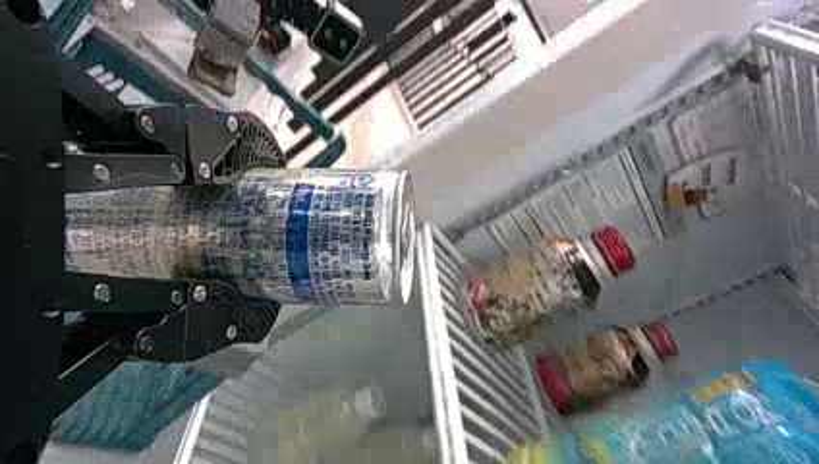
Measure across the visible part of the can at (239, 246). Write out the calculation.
Physical span ~ 4.1 cm
Edge pixels: (238, 286), (241, 178)
Apparent span = sqrt((241 - 238)**2 + (286 - 178)**2) = 108 px
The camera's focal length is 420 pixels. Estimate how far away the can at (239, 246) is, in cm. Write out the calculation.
Distance from the camera = focal length * physical span / apparent span = 420 * 4.1 / 108 = 15.9 cm
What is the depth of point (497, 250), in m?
0.42
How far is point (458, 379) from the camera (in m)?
0.28
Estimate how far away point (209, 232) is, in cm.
15.4
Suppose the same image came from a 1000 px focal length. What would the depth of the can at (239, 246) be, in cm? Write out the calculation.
Distance from the camera = focal length * physical span / apparent span = 1000 * 4.1 / 108 = 38.0 cm
